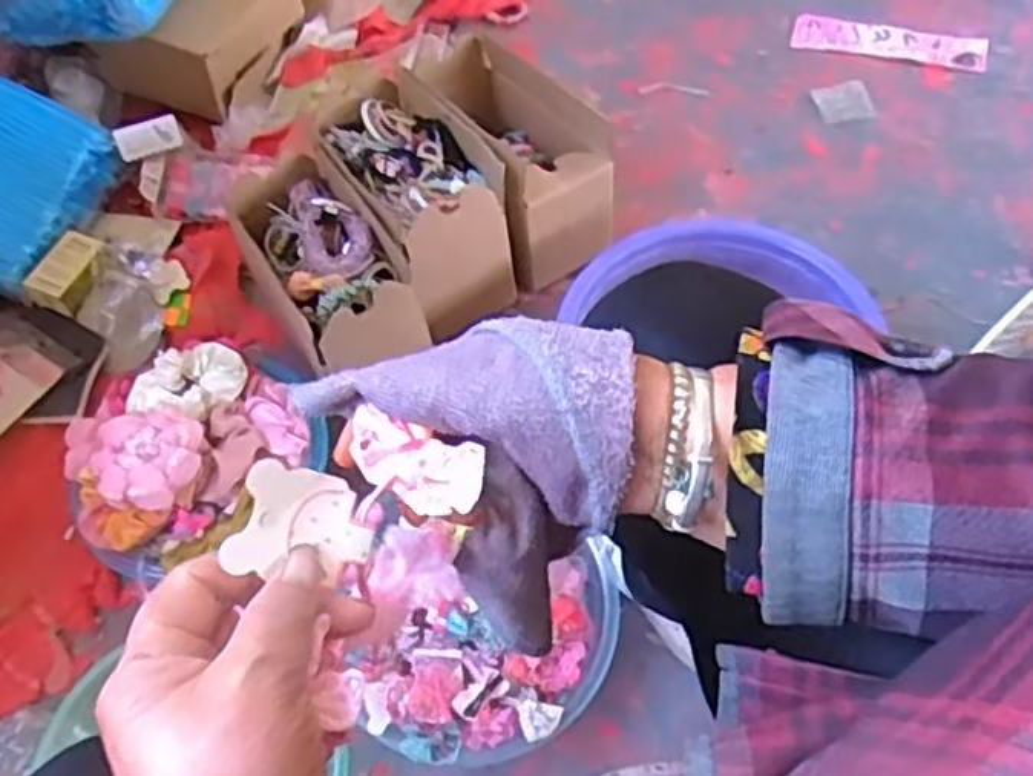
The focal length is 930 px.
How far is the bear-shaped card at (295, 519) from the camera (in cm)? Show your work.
Opposite edges: (218, 549), (371, 549)
Actual size: about 5.4 cm
Size in the image = 371 - 218 = 153 px
Depth = focal length * actual size / size in the image = 930 * 5.4 / 153 = 32.8 cm
